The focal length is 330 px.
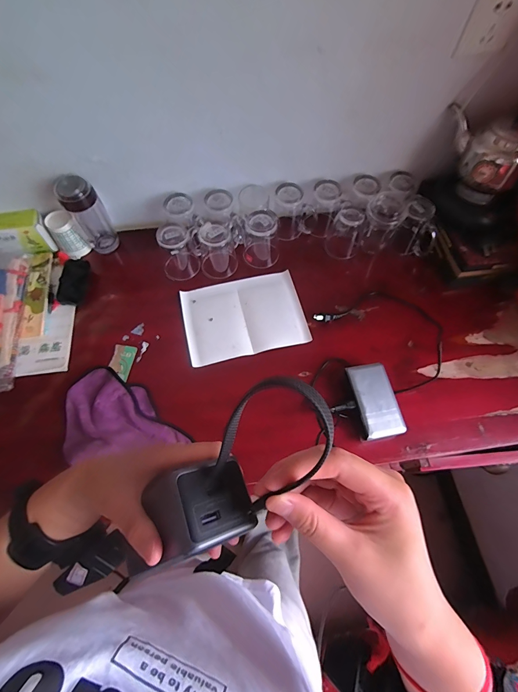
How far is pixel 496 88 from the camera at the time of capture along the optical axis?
57.9 cm

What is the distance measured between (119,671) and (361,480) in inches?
7.60

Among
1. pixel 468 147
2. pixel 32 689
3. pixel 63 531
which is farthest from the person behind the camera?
pixel 468 147

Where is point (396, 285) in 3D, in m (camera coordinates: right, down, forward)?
(0.325, -0.144, 0.772)

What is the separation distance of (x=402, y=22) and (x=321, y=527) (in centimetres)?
72.3

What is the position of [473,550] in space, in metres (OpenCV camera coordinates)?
(0.731, 0.696, 1.112)

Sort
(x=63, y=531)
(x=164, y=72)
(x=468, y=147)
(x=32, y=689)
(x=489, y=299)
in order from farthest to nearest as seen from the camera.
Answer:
(x=489, y=299)
(x=468, y=147)
(x=164, y=72)
(x=63, y=531)
(x=32, y=689)

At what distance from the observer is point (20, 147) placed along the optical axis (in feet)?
2.294

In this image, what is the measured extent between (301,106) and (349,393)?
1.782 ft

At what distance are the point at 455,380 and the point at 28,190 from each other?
1.047m

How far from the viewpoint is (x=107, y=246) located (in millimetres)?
751

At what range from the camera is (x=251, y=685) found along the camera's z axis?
0.222 m

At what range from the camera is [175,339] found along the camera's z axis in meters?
0.658

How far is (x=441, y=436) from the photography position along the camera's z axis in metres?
0.577

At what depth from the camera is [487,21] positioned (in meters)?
0.498

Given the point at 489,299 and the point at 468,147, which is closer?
the point at 468,147

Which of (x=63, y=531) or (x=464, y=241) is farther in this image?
(x=464, y=241)

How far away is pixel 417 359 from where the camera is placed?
0.639 metres

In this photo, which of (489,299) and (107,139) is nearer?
(107,139)

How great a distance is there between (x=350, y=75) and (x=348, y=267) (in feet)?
1.153

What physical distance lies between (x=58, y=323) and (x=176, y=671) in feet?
2.069

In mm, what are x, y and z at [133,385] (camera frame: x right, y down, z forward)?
(-236, 75, 614)

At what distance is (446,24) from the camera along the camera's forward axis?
50.9 centimetres
